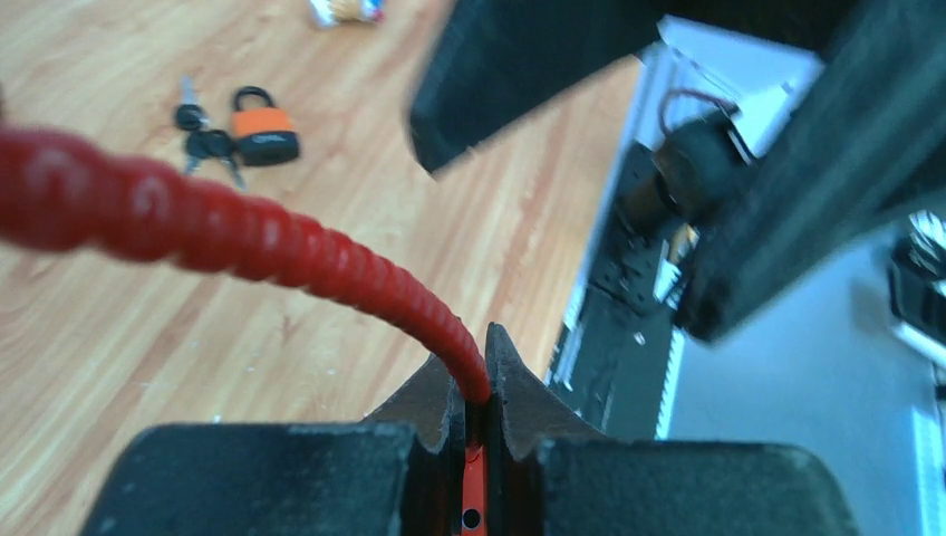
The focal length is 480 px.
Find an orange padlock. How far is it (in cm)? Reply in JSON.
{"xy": [264, 134], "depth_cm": 37.3}
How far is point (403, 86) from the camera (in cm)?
46.9
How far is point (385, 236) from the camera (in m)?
0.406
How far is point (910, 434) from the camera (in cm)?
55.6
